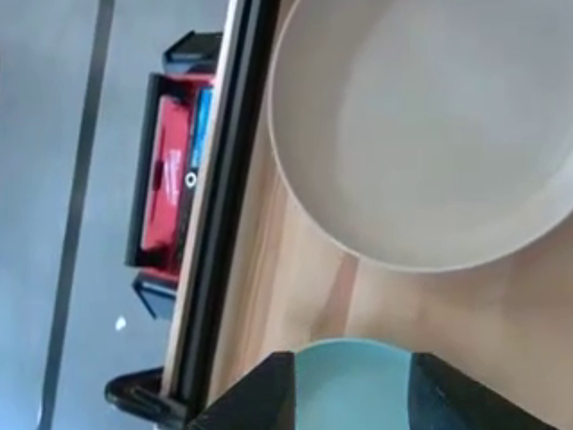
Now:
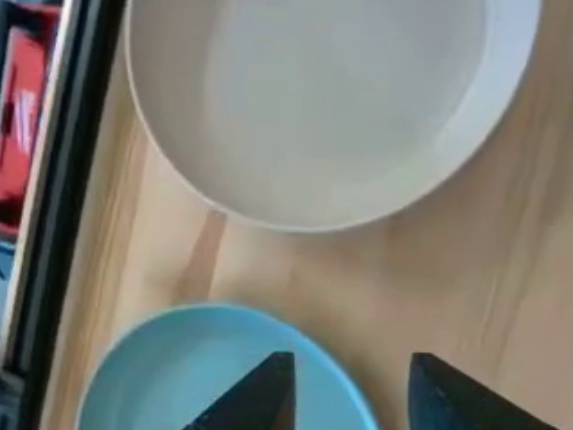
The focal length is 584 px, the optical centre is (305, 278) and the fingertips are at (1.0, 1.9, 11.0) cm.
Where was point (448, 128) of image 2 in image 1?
[565, 169]
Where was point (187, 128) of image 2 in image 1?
[322, 181]
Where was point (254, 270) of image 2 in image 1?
[385, 309]
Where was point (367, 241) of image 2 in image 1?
[491, 279]
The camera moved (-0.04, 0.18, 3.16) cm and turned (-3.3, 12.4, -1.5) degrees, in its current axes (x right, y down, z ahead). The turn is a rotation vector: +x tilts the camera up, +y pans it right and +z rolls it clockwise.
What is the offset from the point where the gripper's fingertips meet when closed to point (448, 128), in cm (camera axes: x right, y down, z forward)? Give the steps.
Same point in image 1: (565, 169)
Lens distortion: small
Without the rotation = (565, 169) rotated by (3.3, -12.4, 1.5) degrees = (430, 147)
Parallax in y = 147 - 128 = 19 px
Pixels from centre = 147 - 278 = -131 px
Depth = (focal length * move down - pixels from centre * move ahead) / parallax = (584 * 0.18 - (-131) * 3.16) / 19 = (105.12 - (-413.96)) / 19 = 519.08 / 19 = 27.3 cm
Right of the camera = (x - centre x) * depth / focal length = (448 - 305) * 27.3 / 584 = 6.7 cm
Down from the camera = (y - centre y) * depth / focal length = (128 - 278) * 27.3 / 584 = -7.0 cm
Offset = (right, down, depth) - fingertips = (6.7, -7.0, 27.3) - (1.0, 1.9, 11.0) = (5.7, -8.9, 16.3) cm
Would closing now pinch that exact spot? no
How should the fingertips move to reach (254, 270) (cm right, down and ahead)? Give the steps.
Same point in image 1: (385, 309)
Lens distortion: small
Without the rotation = (385, 309) rotated by (3.3, -12.4, 1.5) degrees = (258, 276)
Parallax in y = 276 - 270 = 6 px, too small to triangulate
Depth ≈ 31.4 cm
Right of the camera = (x - centre x) * depth / focal length = (254 - 305) * 31.4 / 584 = -2.7 cm
Down from the camera = (y - centre y) * depth / focal length = (270 - 278) * 31.4 / 584 = -0.4 cm
Offset = (right, down, depth) - fingertips = (-2.7, -0.4, 31.4) - (1.0, 1.9, 11.0) = (-3.7, -2.3, 20.4) cm
Would closing now pinch that exact spot? no
